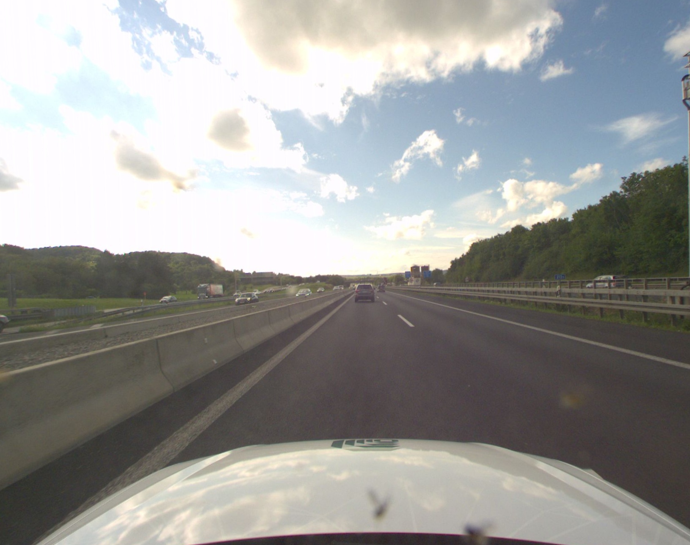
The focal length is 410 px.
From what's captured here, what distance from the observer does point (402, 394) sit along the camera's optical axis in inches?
224

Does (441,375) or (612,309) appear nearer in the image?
(441,375)

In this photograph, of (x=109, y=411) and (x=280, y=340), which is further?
(x=280, y=340)

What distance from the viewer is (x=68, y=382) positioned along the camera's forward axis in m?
4.23

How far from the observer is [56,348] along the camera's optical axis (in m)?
7.32

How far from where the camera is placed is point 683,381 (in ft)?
19.1

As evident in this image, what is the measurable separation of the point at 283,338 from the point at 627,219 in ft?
185

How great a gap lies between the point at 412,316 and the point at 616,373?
43.3 ft

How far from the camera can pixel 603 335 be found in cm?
1100

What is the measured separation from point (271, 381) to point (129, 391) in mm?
2150

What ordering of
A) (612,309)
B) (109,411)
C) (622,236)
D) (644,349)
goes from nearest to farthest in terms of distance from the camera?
(109,411)
(644,349)
(612,309)
(622,236)

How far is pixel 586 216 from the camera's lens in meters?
68.6

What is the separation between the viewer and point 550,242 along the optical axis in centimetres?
7724

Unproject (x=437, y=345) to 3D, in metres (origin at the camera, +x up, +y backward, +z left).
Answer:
(-1.79, -10.00, -2.29)

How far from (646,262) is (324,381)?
4960 centimetres

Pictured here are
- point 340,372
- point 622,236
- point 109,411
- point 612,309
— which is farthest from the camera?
point 622,236

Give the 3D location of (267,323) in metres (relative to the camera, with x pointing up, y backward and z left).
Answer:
(-1.58, -12.67, 2.35)

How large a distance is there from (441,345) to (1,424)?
28.0 ft

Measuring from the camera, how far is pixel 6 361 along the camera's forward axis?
19.1ft

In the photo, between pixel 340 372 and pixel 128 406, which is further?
pixel 340 372

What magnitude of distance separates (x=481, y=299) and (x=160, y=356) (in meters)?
32.4

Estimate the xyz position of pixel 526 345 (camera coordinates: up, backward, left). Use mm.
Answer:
(-1757, -9775, -4433)

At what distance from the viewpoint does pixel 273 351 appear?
980 centimetres
